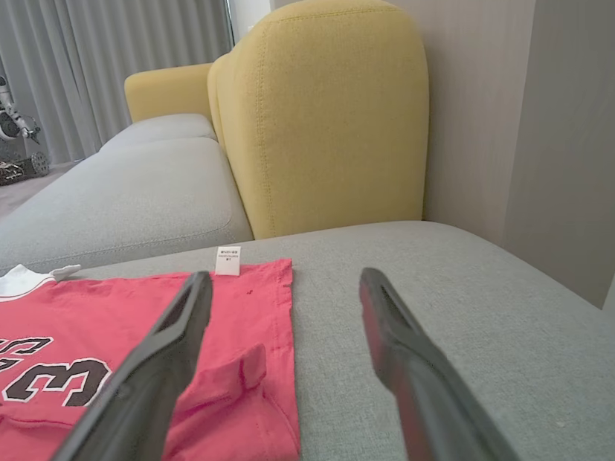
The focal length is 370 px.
closer: pixel (181,172) or pixel (609,294)	pixel (609,294)
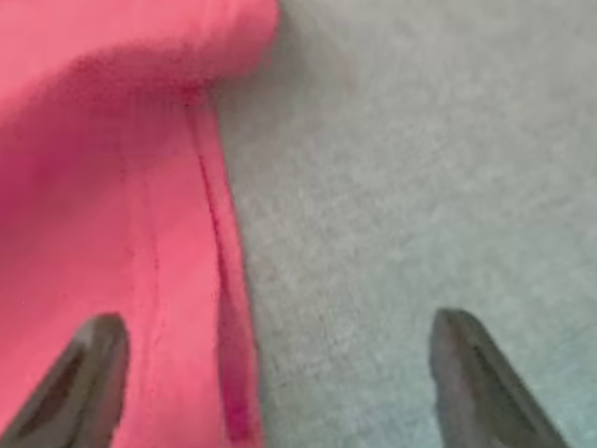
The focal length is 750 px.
closer: pixel (135,5) or pixel (202,345)	pixel (202,345)
